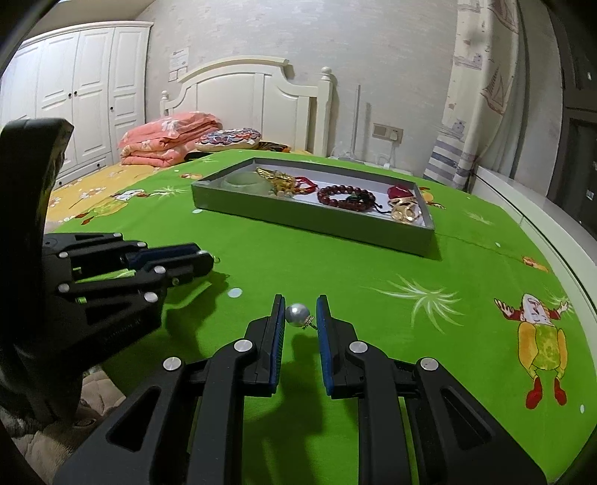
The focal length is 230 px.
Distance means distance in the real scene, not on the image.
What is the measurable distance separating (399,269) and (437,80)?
4.255 ft

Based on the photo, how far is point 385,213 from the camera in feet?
0.92

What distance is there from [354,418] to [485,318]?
13.9cm

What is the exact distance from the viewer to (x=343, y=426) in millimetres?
87

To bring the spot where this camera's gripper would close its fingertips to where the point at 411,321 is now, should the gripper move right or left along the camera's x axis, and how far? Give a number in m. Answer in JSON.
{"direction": "right", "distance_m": 0.078}

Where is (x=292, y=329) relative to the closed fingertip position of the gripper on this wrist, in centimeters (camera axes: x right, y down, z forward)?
(-0.6, 1.6, 1.0)

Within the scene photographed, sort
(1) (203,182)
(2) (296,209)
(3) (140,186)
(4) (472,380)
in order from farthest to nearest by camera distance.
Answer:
(3) (140,186)
(1) (203,182)
(2) (296,209)
(4) (472,380)

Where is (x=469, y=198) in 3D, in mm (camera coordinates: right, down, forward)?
(383, -108, 410)

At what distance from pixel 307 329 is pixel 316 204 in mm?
127

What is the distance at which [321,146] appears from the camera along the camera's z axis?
1282 mm

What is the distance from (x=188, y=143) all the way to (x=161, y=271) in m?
1.40

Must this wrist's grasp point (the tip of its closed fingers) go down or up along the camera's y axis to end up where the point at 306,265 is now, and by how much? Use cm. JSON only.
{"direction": "up", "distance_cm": 2.1}

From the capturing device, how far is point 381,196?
337 millimetres

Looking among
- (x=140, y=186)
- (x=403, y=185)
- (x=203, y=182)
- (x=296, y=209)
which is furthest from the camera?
(x=140, y=186)

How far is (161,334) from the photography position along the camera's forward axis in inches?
4.87

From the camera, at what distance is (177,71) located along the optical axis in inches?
53.41

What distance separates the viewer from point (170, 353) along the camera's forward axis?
0.372 feet

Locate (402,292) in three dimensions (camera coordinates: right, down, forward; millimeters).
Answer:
(81, 37, 169)

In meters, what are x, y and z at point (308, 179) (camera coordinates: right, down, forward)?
(0.013, -0.113, 0.378)

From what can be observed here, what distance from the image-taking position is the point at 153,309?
0.297 feet

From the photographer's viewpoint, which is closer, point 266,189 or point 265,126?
point 266,189

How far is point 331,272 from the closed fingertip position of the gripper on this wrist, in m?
0.06

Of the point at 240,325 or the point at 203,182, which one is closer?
the point at 240,325

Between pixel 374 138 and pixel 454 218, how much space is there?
1055 mm

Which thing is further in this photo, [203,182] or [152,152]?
[152,152]

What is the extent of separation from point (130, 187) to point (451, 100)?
1.19 m

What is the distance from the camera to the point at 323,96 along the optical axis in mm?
1098
